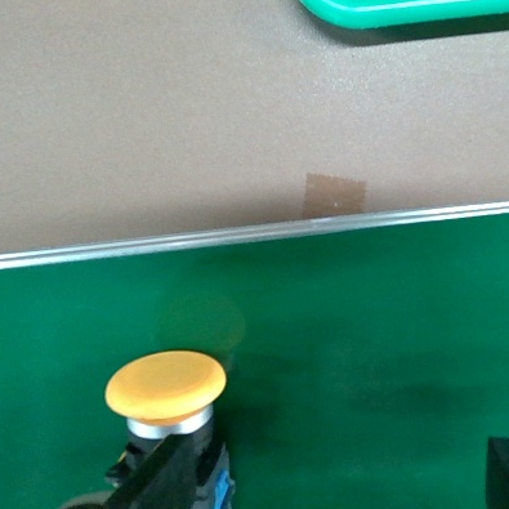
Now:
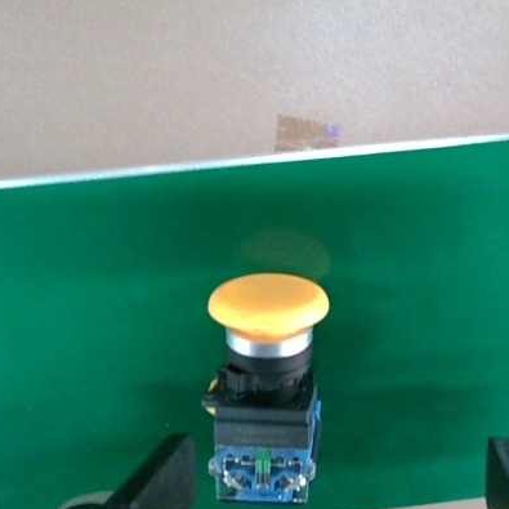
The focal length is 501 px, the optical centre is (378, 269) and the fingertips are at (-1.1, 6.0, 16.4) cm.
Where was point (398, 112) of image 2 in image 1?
[422, 168]
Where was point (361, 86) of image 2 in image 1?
[386, 145]
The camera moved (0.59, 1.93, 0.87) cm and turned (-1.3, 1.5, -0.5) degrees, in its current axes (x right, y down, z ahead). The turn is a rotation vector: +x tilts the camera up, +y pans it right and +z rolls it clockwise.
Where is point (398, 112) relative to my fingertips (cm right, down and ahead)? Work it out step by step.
Match in image 1: (422, 168)
Lens distortion: small
Without the rotation = (422, 168) rotated by (1.3, -1.5, 0.5) degrees = (410, 157)
Shift in y = 157 − 112 = 45 px
Pixels from centre = 157 − 269 = -112 px
Depth = (focal length × move down − pixels from centre × move ahead) ÷ shift = (501 × 1.93 − (-112) × 0.87) ÷ 45 = (966.93 − (-97.44)) ÷ 45 = 1064.37 ÷ 45 = 23.7 cm
Right of the camera = (x − centre x) × depth ÷ focal length = (398 − 378) × 23.7 ÷ 501 = 0.9 cm
Down from the camera = (y − centre y) × depth ÷ focal length = (112 − 269) × 23.7 ÷ 501 = -7.4 cm
From the fingertips = (right, down, depth) − fingertips = (0.9, -7.4, 23.7) − (-1.1, 6.0, 16.4) = (2.0, -13.4, 7.3) cm
Between the fingers? no
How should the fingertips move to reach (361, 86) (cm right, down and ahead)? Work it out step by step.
Match in image 1: (386, 145)
Lens distortion: small
Without the rotation = (386, 145) rotated by (1.3, -1.5, 0.5) degrees = (374, 133)
Shift in y = 133 − 86 = 47 px
Pixels from centre = 133 − 269 = -136 px
Depth = (focal length × move down − pixels from centre × move ahead) ÷ shift = (501 × 1.93 − (-136) × 0.87) ÷ 47 = (966.93 − (-118.32)) ÷ 47 = 1085.25 ÷ 47 = 23.1 cm
Right of the camera = (x − centre x) × depth ÷ focal length = (361 − 378) × 23.1 ÷ 501 = -0.8 cm
Down from the camera = (y − centre y) × depth ÷ focal length = (86 − 269) × 23.1 ÷ 501 = -8.4 cm
From the fingertips = (right, down, depth) − fingertips = (-0.8, -8.4, 23.1) − (-1.1, 6.0, 16.4) = (0.3, -14.4, 6.7) cm
Between the fingers? no
